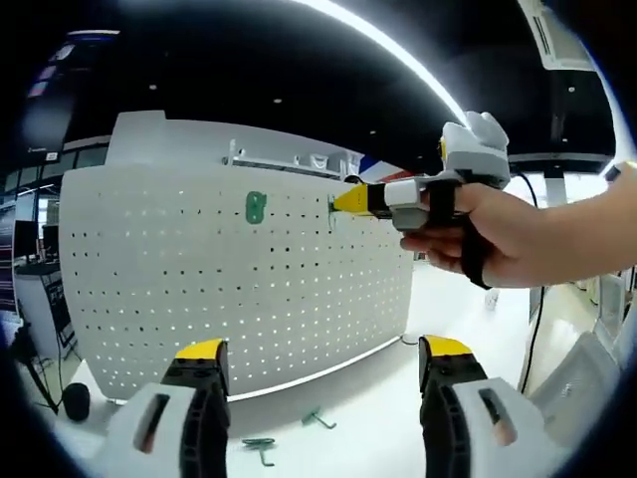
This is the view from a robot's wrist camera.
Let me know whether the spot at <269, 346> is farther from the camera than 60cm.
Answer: no
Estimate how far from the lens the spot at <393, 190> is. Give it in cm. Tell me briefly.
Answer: The depth of the spot at <393, 190> is 17.0cm.
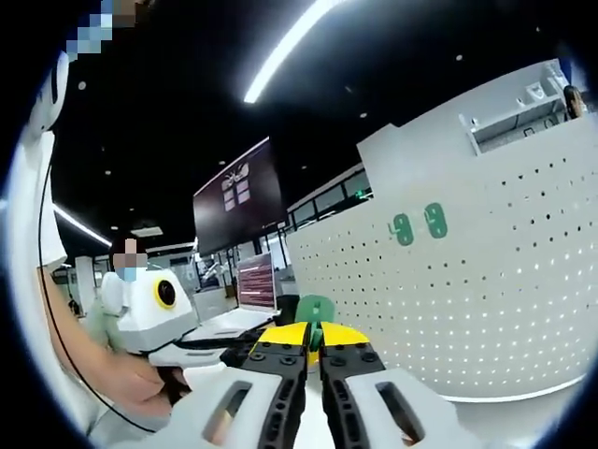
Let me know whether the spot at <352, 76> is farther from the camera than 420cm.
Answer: no
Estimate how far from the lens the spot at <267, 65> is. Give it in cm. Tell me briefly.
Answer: The depth of the spot at <267, 65> is 117.9cm.
